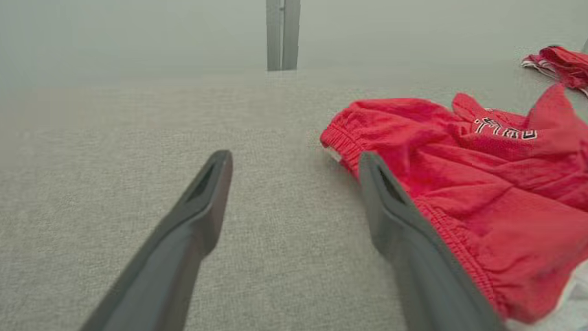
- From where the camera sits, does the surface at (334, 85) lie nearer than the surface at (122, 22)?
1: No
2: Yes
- 2
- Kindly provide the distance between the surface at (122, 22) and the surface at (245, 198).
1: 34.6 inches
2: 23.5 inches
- 2
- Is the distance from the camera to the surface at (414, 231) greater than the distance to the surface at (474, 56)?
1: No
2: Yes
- 1
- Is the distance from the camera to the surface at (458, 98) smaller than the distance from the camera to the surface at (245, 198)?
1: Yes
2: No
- 2
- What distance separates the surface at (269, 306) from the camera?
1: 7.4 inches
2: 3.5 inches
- 1
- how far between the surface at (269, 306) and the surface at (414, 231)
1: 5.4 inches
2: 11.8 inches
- 1
